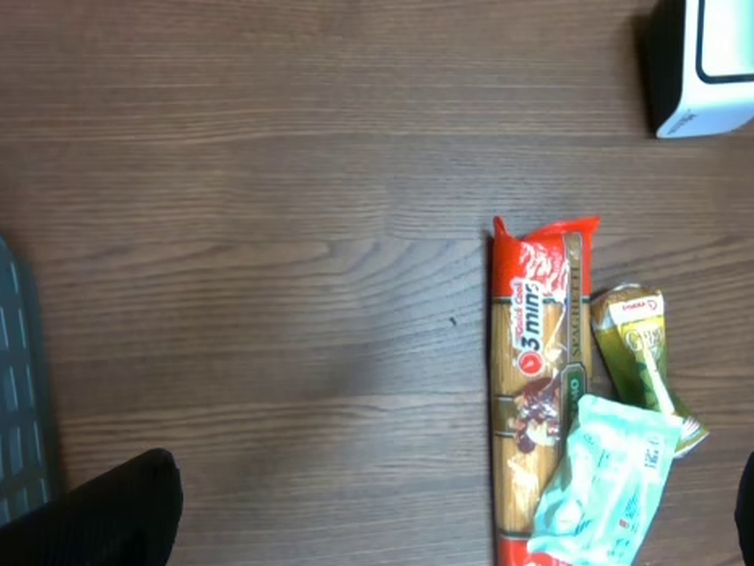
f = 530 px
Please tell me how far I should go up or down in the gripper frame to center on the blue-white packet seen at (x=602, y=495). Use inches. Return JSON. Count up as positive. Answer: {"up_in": -9.0}
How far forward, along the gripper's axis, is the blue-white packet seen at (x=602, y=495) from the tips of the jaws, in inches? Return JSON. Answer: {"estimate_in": 8.2}
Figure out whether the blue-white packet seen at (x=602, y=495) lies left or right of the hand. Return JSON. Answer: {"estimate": "right"}
